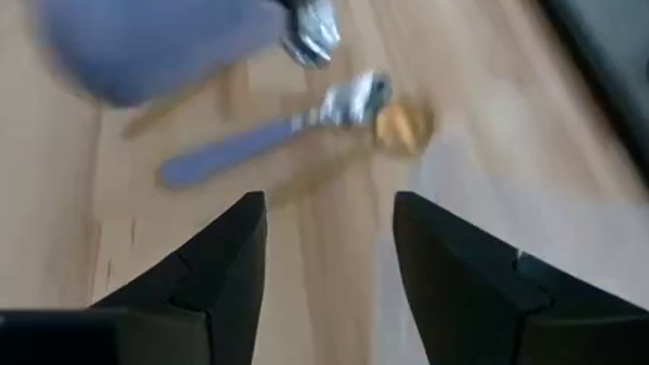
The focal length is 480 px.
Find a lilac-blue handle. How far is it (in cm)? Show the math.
Location: (197, 166)
Endpoints: (161, 180), (297, 127)
Size in the image = √((297 − 161)² + (180 − 127)²) = 146 px
Real size ≈ 8.9 cm
Depth = focal length × real size ÷ size in the image = 480 × 8.9 ÷ 146 = 29.3 cm
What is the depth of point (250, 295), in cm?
8.1
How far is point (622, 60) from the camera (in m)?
1.82
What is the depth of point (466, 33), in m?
0.42
